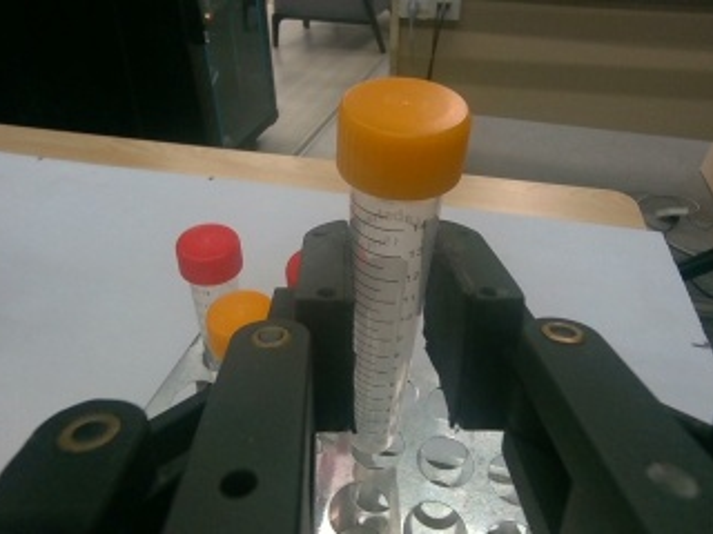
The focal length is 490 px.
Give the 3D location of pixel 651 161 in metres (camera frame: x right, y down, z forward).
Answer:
(1.248, -0.448, 2.040)

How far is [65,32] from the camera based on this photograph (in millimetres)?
1239

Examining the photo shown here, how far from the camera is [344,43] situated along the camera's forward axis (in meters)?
3.58

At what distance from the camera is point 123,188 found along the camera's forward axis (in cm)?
45.6

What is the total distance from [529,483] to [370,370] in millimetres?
42

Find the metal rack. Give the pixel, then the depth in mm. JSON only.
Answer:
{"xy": [440, 468], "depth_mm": 158}

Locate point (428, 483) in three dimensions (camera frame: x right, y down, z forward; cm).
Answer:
(2.3, 6.9, 15.4)

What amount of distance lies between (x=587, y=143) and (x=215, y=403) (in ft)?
8.03

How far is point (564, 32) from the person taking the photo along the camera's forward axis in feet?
4.33

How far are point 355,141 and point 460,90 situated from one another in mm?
1543

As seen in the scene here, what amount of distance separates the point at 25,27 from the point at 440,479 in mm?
1481

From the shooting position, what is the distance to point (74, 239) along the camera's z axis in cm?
39.2

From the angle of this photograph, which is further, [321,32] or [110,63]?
[321,32]

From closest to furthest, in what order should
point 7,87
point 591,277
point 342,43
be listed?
1. point 591,277
2. point 7,87
3. point 342,43

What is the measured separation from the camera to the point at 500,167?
6.566ft

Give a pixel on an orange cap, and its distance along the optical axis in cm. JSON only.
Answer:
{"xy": [404, 141], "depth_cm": 6.3}

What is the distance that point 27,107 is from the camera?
1.24m

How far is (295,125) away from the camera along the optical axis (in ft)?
7.69

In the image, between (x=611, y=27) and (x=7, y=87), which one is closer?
(x=7, y=87)
